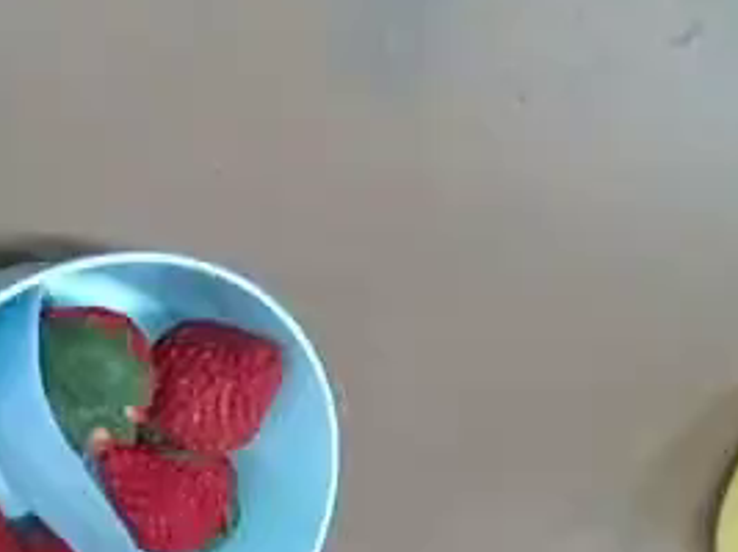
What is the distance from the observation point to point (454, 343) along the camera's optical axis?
0.35m

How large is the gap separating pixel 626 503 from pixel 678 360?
6.2 cm

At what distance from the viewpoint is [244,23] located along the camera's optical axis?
265 millimetres

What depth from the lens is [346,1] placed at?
11.13 inches

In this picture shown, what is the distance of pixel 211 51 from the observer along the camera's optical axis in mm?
262

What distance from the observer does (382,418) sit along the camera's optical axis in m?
0.34

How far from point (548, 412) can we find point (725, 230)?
0.331 ft

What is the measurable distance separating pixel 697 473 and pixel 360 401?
0.21m

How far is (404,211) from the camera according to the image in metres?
0.32

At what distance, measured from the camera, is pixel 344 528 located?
0.34 m

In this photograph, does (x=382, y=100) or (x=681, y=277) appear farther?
(x=681, y=277)

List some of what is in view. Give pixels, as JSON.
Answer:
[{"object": "spoon", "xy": [78, 498]}]

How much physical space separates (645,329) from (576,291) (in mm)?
48

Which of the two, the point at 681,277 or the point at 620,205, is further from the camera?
the point at 681,277

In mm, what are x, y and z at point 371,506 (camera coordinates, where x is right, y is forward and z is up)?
(1, 345, -75)

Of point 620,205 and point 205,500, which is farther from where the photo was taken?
point 620,205

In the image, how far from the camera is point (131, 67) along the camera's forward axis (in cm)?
24.9

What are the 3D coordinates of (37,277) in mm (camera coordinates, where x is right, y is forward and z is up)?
(-66, 210, 0)
